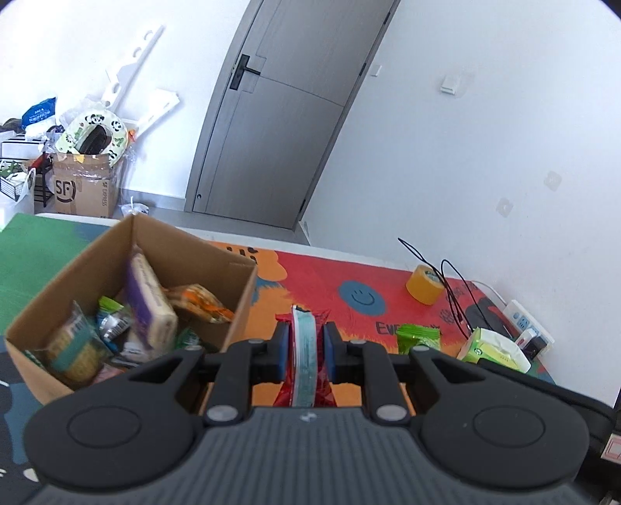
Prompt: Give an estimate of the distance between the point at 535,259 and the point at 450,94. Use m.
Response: Roughly 0.797 m

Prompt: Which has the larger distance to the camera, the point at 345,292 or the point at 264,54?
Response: The point at 264,54

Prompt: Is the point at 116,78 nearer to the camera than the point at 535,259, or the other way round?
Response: The point at 535,259

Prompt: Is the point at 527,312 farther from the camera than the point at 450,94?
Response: No

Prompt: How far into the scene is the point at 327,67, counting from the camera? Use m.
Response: Roughly 1.554 m

